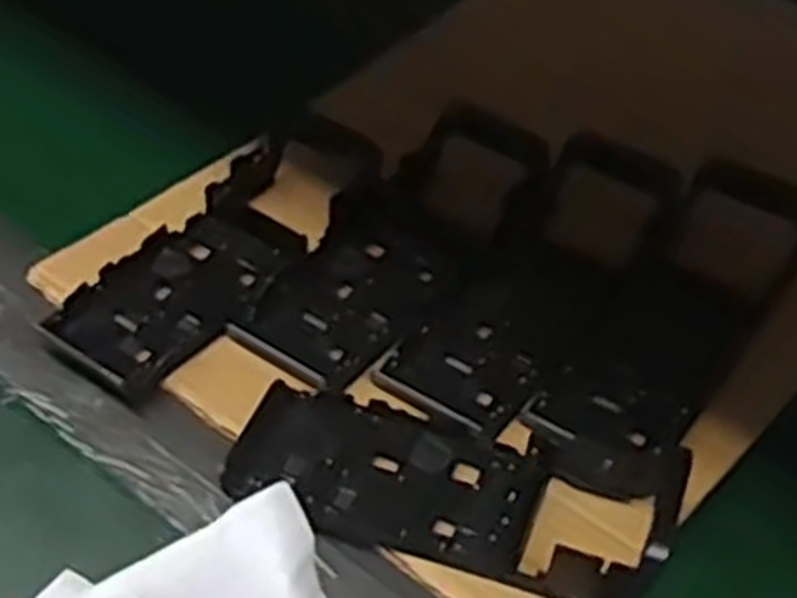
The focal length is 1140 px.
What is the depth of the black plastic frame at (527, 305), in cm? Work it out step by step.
Opposite edges: (648, 156), (431, 415)
Actual size ≈ 19.3 cm
Size in the image = √((648 - 431)² + (415 - 156)²) = 338 px
Depth = focal length · actual size / size in the image = 1140 · 19.3 / 338 = 65.1 cm
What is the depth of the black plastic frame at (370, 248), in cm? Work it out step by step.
Opposite edges: (506, 124), (286, 371)
Actual size ≈ 19.2 cm
Size in the image = √((506 - 286)² + (371 - 124)²) = 331 px
Depth = focal length · actual size / size in the image = 1140 · 19.2 / 331 = 66.1 cm
